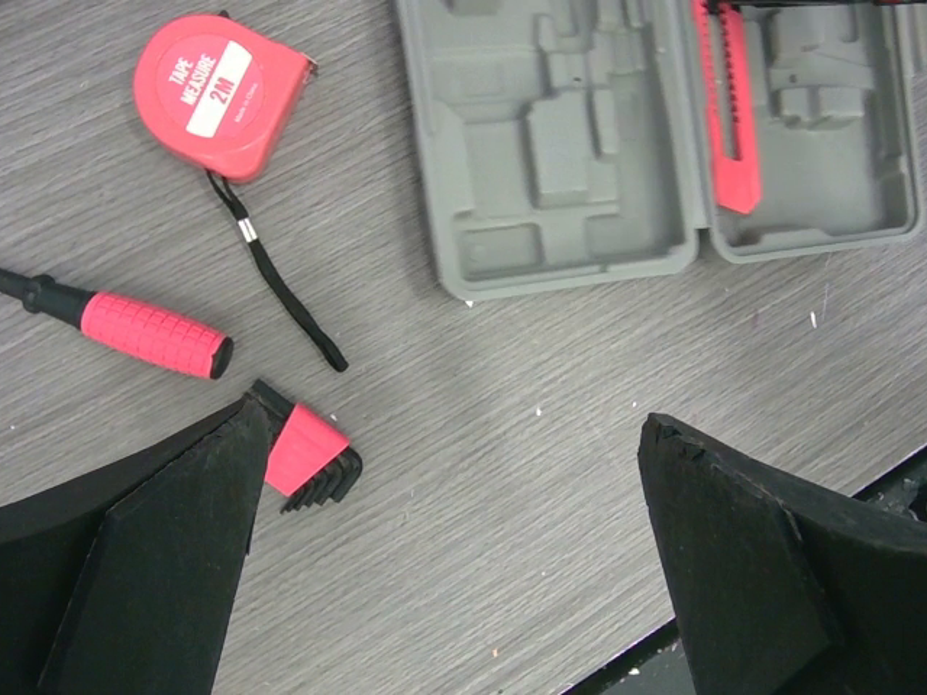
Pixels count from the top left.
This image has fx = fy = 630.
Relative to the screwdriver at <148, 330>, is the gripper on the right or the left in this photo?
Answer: Right.
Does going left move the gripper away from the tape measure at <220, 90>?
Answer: Nope.
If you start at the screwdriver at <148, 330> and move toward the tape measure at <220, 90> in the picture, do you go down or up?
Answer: Up.
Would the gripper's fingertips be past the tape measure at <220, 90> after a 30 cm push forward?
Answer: Yep.
